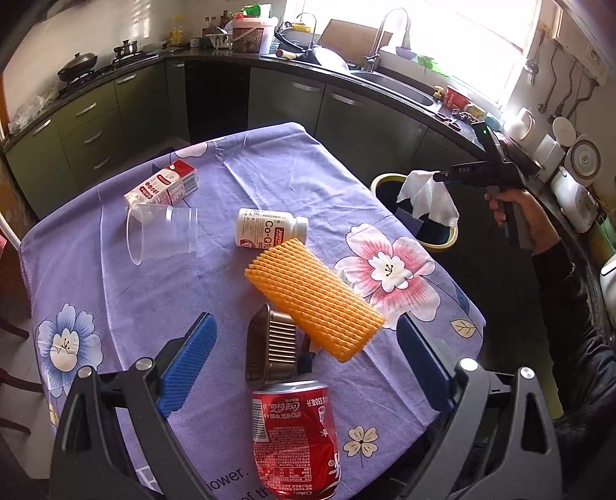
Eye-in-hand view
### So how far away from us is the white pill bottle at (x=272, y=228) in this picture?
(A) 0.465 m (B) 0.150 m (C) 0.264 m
(C) 0.264 m

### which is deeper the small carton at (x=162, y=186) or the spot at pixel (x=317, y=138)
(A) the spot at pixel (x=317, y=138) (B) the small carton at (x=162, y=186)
(A) the spot at pixel (x=317, y=138)

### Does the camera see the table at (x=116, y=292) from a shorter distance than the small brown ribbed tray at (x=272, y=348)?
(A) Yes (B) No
(B) No

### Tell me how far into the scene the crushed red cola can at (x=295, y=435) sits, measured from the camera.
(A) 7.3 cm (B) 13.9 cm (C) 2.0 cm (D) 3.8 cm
(B) 13.9 cm

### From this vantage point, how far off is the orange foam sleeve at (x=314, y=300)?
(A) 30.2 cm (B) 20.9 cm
(B) 20.9 cm

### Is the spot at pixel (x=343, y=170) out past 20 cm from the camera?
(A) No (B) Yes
(B) Yes

